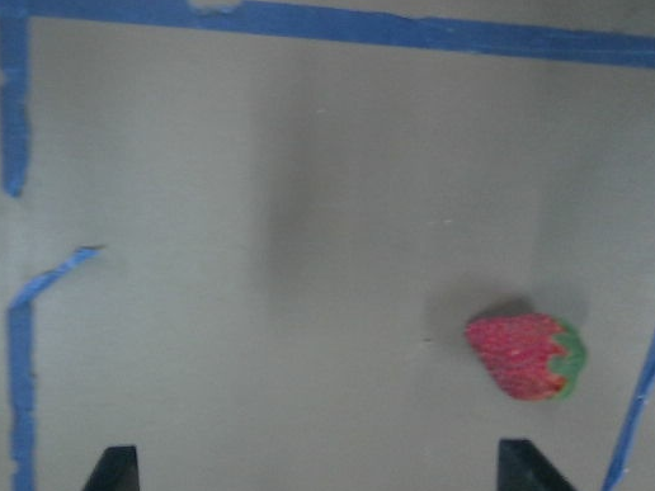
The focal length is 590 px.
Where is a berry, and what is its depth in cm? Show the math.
Location: (524, 354)
Opposite edges: (523, 314), (529, 400)
Apparent size = √((529 - 523)² + (400 - 314)²) = 86 px
Real size ≈ 2.9 cm
Depth = focal length · real size / apparent size = 590 · 2.9 / 86 = 19.9 cm
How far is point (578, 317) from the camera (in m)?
0.22
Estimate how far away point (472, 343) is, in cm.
21.4
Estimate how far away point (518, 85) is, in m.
0.20
